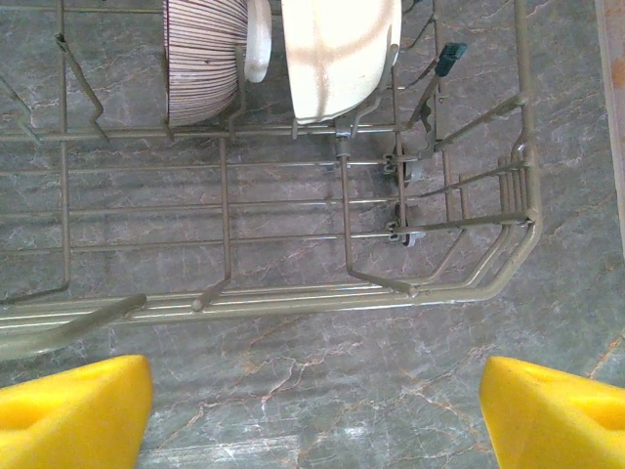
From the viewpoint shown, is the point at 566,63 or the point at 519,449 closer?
the point at 519,449

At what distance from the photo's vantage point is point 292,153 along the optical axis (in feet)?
1.037

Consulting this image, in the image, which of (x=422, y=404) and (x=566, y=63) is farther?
(x=566, y=63)

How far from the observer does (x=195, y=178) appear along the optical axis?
0.306 metres

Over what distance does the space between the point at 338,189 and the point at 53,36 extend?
25.6cm

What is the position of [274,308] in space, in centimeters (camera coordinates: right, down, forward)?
(-1.6, 3.0, 15.1)

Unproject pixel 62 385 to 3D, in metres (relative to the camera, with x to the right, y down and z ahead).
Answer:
(-0.050, 0.030, 0.074)

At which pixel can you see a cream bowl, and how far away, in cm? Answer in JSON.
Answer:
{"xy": [337, 49], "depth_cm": 19.2}

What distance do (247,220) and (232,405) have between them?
0.482 feet

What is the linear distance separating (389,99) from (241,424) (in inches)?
11.61

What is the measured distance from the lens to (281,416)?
0.994ft

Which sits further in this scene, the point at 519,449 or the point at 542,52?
the point at 542,52

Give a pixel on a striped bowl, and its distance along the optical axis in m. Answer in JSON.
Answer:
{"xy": [200, 59], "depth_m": 0.193}

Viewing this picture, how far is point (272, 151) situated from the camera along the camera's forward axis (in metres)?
0.314

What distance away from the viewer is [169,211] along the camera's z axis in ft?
0.990

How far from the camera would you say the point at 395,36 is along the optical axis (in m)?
0.204

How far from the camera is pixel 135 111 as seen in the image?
0.303m

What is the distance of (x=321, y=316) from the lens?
0.311 meters

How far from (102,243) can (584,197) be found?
0.420 m
